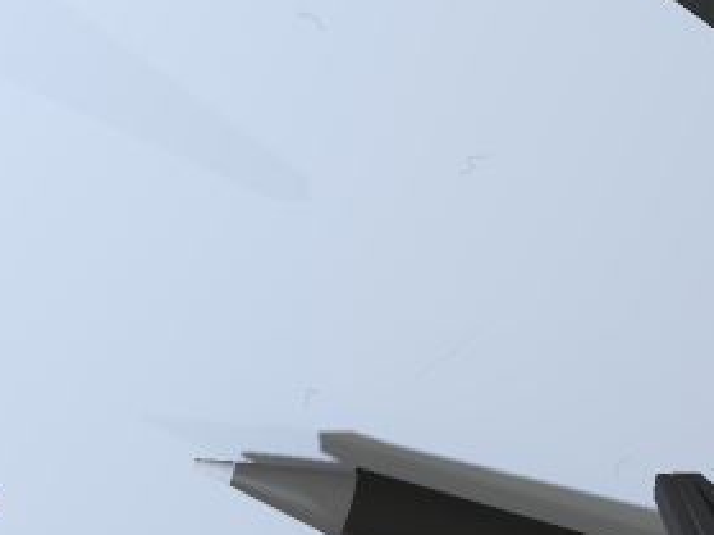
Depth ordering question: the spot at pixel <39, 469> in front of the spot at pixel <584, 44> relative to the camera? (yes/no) no
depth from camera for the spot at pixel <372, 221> 159 mm
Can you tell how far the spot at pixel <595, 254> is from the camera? 158 mm
